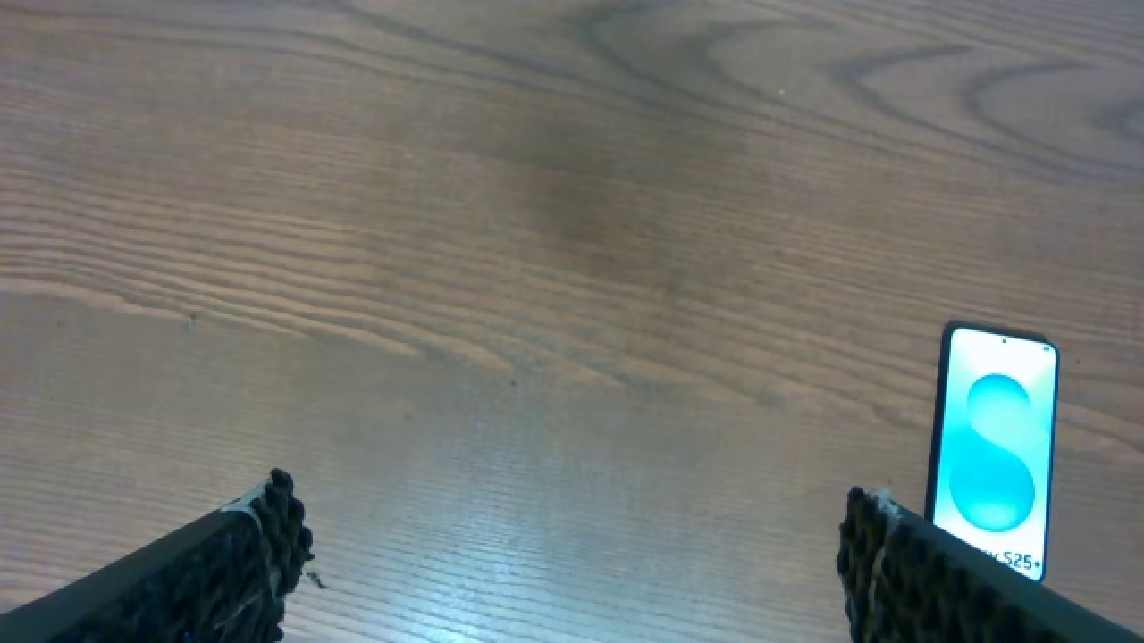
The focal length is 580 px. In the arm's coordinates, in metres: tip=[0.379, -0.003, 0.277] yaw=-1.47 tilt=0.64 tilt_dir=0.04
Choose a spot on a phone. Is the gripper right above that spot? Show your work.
Phone: at (994, 413)
Where the gripper would land: (554, 452)
Gap right in the image: about 0.289 m
Gap up in the image: about 0.027 m
Image right, in the arm's axes = (cos(yaw), sin(yaw)) = (cos(-1.47), sin(-1.47)) = (0.101, -0.995)
Image up, in the arm's axes = (-sin(yaw), cos(yaw)) = (0.995, 0.101)
Move = gap right * image right + gap up * image up = 0.289 * (0.101, -0.995) + 0.027 * (0.995, 0.101) = (0.056, -0.285) m
Goal = tip + move = (0.379, -0.003) + (0.056, -0.285) = (0.435, -0.288) m
Distance to move = sqrt(0.056^2 + (-0.285)^2) = 0.290 m
Lined up (within 0.02 m)? 0.290 >= 0.02, so no
